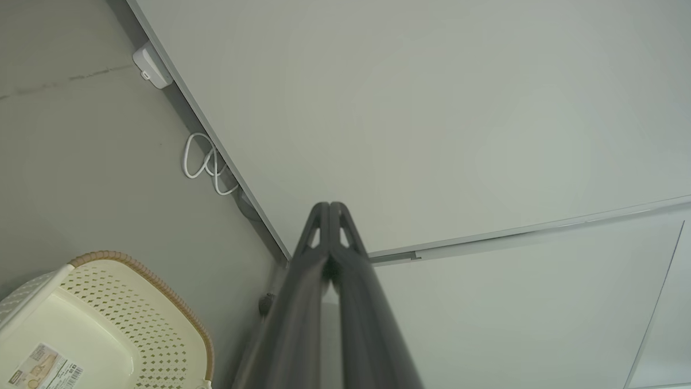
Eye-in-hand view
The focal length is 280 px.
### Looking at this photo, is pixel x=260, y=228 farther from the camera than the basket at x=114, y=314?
Yes

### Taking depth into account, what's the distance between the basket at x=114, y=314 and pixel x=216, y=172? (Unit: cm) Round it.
45 centimeters

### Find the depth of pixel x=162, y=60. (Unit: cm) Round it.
64 centimeters

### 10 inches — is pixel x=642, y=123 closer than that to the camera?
No

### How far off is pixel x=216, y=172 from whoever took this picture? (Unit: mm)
782 millimeters

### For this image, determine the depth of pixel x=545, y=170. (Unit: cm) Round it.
69 centimeters

